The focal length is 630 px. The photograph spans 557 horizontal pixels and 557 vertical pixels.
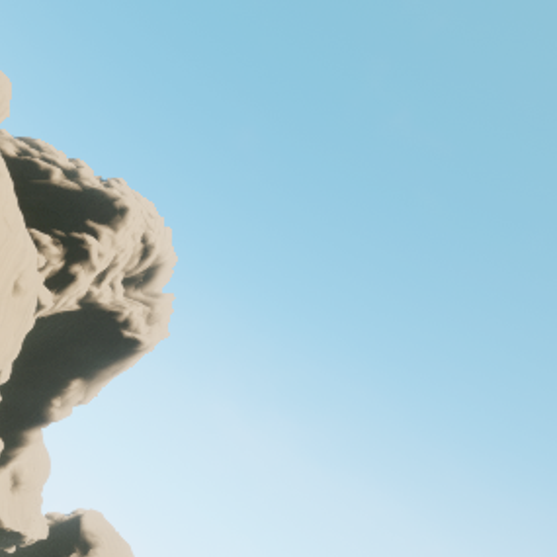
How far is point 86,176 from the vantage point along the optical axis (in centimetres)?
5638

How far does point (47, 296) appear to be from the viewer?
1769 inches

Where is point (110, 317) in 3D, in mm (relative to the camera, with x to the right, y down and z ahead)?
(-17137, 3787, 60898)

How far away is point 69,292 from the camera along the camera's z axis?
54.2m

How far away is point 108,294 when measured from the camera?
61.2 metres

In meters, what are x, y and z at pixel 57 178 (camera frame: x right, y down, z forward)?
(-20.13, -9.10, 53.39)

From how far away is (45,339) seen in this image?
5905 cm

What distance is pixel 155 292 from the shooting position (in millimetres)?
72408

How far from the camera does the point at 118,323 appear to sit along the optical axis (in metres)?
61.9

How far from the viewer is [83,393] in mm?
68562

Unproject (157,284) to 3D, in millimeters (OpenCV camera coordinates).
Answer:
(-14321, 498, 70551)

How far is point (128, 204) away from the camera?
57.7 meters
